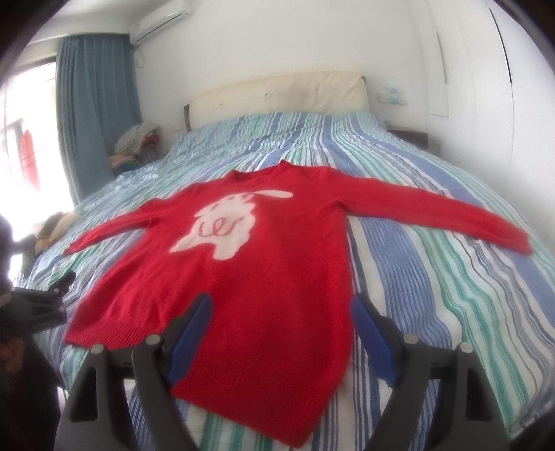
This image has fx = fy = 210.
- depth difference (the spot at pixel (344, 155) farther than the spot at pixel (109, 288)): 13.5 inches
